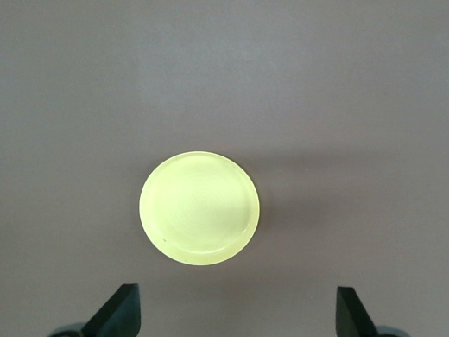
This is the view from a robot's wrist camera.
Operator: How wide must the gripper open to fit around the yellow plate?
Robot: 0.184m.
